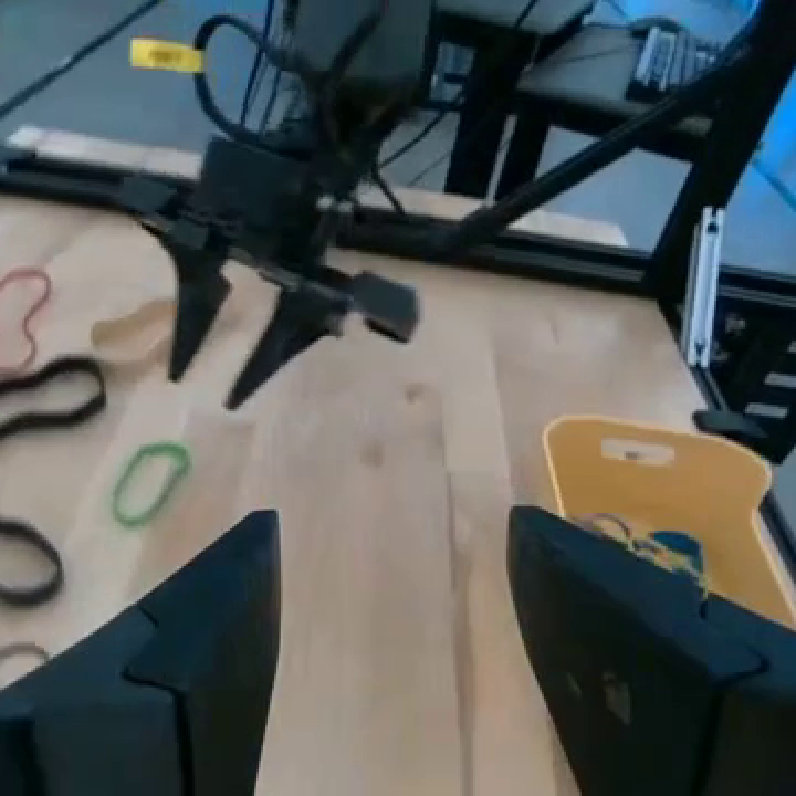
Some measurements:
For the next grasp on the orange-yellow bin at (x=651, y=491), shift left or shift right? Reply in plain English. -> Pretty sure it's right.
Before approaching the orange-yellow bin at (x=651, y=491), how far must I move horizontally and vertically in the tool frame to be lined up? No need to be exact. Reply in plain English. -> Move 20 centimeters right and 16 centimeters down.
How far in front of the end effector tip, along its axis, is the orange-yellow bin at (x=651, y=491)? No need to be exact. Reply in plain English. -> Looks like 32 centimeters.
